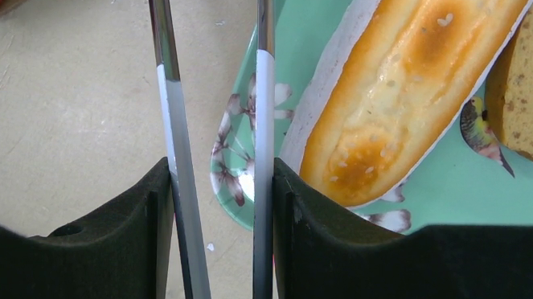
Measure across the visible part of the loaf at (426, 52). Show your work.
True size ≈ 7.1 cm
Edges: (350, 6), (478, 85)
Apparent size = √((478 − 350)² + (85 − 6)²) = 150 px
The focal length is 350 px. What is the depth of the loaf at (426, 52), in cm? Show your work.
Distance = focal length × true size ÷ apparent size = 350 × 7.1 ÷ 150 = 16.6 cm
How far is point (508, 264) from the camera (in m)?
0.032
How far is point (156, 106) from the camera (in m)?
0.229
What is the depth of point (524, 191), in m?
0.209
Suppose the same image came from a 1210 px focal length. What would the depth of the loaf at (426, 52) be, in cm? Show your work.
Distance = focal length × true size ÷ apparent size = 1210 × 7.1 ÷ 150 = 57.3 cm
